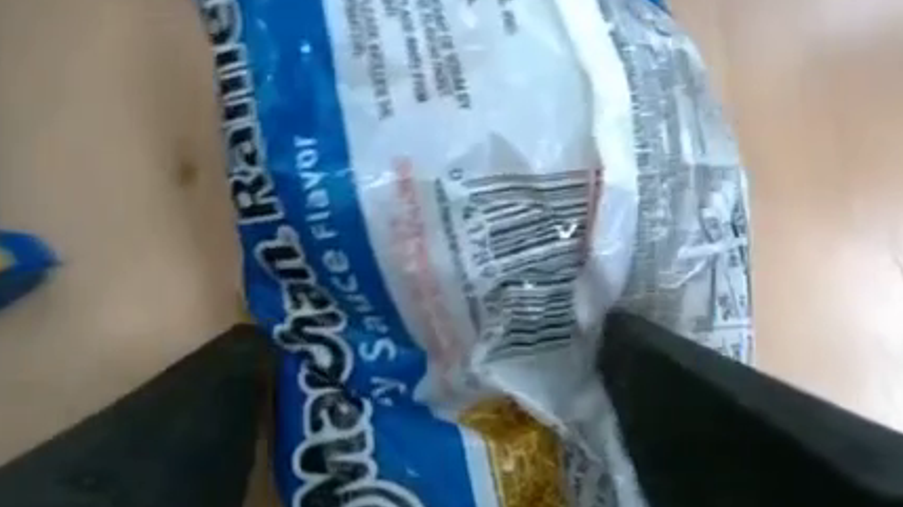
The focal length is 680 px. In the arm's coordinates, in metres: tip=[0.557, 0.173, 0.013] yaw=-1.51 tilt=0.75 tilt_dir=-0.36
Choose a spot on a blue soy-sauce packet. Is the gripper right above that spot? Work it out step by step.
Blue soy-sauce packet: at (537, 226)
Where the gripper would land: (436, 363)
Error right in the image ≈ 0.003 m
Error up in the image ≈ 0.015 m
Image right, in the arm's axes = (cos(yaw), sin(yaw)) = (cos(-1.51), sin(-1.51)) = (0.061, -0.998)
Image up, in the arm's axes = (-sin(yaw), cos(yaw)) = (0.998, 0.061)
Move = error right * image right + error up * image up = 0.003 * (0.061, -0.998) + 0.015 * (0.998, 0.061) = (0.015, -0.002) m
Goal = tip + move = (0.557, 0.173) + (0.015, -0.002) = (0.572, 0.171) m
Length of the move = sqrt(0.015^2 + (-0.002)^2) = 0.015 m
Lined up (within 0.02 m)? 0.015 < 0.02, so yes
